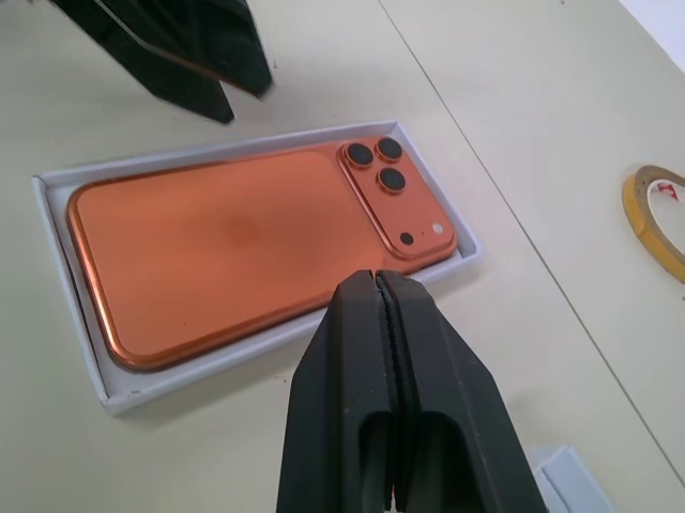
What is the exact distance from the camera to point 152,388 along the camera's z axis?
15.3 centimetres

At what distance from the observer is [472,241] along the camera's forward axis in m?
0.245

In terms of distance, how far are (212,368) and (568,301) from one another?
0.211 metres

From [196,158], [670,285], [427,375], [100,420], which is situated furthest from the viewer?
[670,285]

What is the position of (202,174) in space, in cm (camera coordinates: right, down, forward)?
(-6.1, -3.7, 19.2)

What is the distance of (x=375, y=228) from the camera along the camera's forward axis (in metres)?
0.217

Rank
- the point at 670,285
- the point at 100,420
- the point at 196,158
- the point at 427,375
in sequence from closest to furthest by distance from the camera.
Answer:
the point at 427,375, the point at 100,420, the point at 196,158, the point at 670,285

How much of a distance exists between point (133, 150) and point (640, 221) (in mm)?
339

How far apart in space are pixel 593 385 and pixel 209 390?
20.1 centimetres

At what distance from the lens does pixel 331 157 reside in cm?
23.0

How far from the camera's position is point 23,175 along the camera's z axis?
0.176m

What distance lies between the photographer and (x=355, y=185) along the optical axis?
0.739 ft

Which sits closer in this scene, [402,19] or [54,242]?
[54,242]

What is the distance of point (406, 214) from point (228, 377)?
0.123 m

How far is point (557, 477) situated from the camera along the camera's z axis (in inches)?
7.39

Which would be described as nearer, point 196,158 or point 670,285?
point 196,158

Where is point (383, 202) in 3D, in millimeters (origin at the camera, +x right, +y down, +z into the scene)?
(25, -29, 226)

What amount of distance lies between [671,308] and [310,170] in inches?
10.43

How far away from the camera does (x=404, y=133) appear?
0.871 feet

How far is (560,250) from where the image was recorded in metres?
0.275

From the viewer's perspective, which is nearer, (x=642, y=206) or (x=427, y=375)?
(x=427, y=375)

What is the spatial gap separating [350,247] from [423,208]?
0.054 m

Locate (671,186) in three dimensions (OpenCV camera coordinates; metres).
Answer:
(0.284, -0.059, 0.354)
